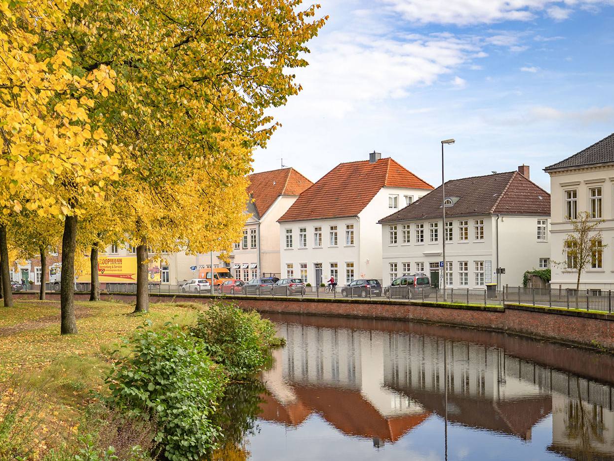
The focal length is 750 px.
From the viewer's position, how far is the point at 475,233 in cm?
5096

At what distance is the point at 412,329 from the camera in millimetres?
34491

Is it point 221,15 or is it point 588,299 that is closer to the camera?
point 221,15

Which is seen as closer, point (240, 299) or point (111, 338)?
point (111, 338)

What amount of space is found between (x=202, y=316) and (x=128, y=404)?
10.0 metres

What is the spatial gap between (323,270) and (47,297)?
71.8 ft

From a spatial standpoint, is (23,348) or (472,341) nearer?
(23,348)

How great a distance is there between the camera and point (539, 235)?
5132 centimetres

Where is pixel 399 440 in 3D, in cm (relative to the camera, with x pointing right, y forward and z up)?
(176, 1432, -398)

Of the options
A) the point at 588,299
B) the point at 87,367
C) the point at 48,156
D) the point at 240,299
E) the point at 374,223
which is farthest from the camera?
the point at 374,223

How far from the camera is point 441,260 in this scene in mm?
53576

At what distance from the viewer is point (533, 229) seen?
51.1m

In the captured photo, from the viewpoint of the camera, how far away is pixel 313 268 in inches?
2500

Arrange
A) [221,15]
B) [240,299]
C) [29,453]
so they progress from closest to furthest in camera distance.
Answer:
1. [29,453]
2. [221,15]
3. [240,299]

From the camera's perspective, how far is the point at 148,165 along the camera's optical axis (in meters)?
14.7

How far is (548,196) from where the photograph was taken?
53799 mm

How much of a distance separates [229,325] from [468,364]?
7674 millimetres

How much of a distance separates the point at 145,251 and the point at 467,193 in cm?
2915

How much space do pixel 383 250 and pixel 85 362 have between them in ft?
148

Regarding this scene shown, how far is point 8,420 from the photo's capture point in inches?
347

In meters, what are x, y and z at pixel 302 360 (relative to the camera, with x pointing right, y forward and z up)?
(-0.14, 24.41, -4.23)

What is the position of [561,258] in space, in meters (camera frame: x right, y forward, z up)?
(14.23, 42.16, -1.55)

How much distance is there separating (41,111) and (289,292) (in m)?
39.4
